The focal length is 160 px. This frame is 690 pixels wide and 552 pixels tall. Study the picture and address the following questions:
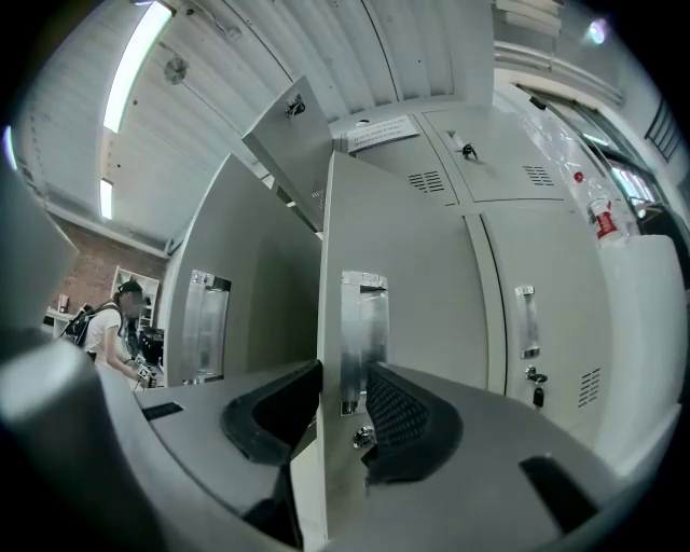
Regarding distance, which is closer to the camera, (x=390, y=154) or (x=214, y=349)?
(x=214, y=349)

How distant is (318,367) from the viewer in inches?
3.86

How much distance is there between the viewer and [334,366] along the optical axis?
3.97 inches

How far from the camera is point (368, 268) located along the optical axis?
123mm

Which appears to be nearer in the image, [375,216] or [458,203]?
[375,216]

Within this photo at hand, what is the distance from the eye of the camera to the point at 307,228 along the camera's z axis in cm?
29.7

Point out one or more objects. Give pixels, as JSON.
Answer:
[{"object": "handle", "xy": [524, 321]}, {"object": "key", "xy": [535, 377]}]

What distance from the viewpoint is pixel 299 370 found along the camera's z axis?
0.093 m

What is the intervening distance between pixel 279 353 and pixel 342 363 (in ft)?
0.465

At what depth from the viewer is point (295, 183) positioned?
0.258 meters

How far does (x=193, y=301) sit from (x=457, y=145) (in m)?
0.574

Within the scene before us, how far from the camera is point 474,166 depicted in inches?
10.29

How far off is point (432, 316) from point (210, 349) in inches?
8.16

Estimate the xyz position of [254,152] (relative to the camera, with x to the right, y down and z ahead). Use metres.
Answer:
(-0.124, -0.177, 0.175)

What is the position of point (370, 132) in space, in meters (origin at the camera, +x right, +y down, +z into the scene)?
(0.083, -0.478, 0.416)

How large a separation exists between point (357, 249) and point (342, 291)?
35 millimetres

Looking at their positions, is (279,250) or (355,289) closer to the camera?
(355,289)

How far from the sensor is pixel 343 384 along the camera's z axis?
0.100 meters
